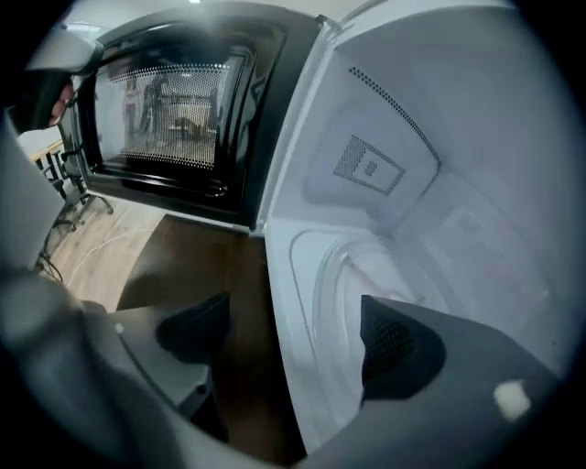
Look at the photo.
Measured from the camera, the closer of the turntable plate at column 370, row 267 and the surface at column 255, row 110 is the surface at column 255, row 110.
Measured from the camera, the closer of the surface at column 422, row 218 and the surface at column 237, row 172 is the surface at column 237, row 172.
Measured from the camera, the closer of the surface at column 375, row 132 and the surface at column 355, row 157 is the surface at column 375, row 132.
Measured from the camera, the closer of the surface at column 234, row 294 and the surface at column 292, row 279 is the surface at column 292, row 279.
The vector from the surface at column 292, row 279 to the turntable plate at column 370, row 267 has a length of 11.7 centimeters.
